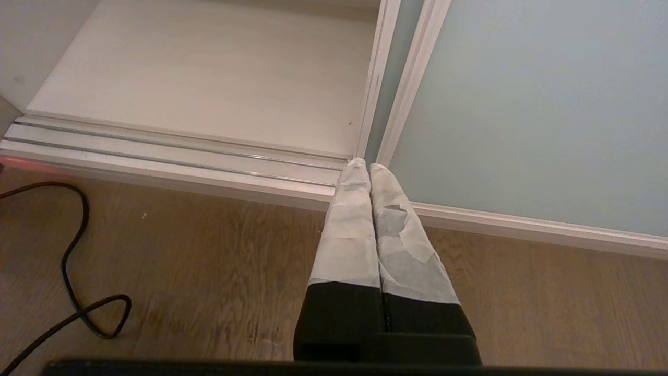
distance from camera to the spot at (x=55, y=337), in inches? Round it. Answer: around 24 in
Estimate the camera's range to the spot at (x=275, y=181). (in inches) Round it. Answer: around 28 in
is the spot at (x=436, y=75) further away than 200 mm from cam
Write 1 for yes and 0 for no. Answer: 1
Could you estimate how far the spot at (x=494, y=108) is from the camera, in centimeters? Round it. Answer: around 46 cm
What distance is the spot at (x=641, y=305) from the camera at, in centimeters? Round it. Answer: around 71 cm
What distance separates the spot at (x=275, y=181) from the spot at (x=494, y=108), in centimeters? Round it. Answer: around 45 cm
